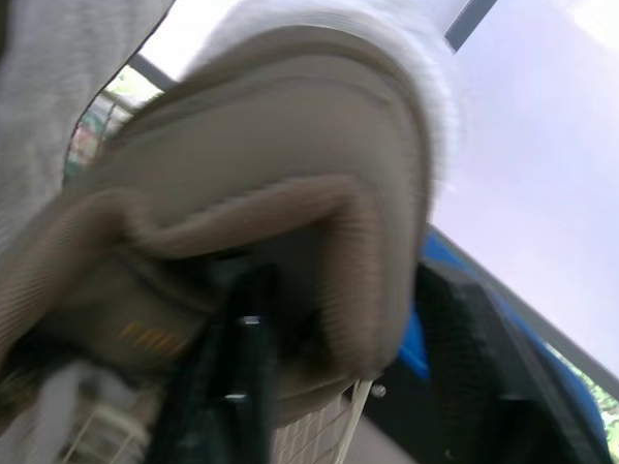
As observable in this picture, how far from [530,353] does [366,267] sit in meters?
0.031

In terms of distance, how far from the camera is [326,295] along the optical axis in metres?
0.073

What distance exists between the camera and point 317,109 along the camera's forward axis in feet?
0.251

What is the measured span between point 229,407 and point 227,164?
0.132 ft

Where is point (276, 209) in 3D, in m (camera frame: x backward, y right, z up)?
(-0.066, -0.005, 0.004)

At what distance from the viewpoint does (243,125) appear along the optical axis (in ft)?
0.253

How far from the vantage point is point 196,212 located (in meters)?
0.068

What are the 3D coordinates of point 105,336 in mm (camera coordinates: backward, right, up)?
(-90, -46, -23)

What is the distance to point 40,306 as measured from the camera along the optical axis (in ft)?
0.240

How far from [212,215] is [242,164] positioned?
0.010 metres

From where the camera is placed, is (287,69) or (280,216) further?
(287,69)

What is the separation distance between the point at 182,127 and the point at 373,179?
0.040m

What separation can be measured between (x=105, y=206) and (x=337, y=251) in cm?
4.2

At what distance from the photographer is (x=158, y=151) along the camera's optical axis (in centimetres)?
7.8

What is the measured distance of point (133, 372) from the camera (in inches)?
3.81

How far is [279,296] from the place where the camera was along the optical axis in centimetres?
8.1

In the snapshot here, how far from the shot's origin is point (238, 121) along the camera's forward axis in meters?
0.078

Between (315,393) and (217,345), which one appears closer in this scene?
(217,345)

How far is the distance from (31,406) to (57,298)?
3.0 cm

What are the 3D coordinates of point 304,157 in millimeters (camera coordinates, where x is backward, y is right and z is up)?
(-67, -1, 12)
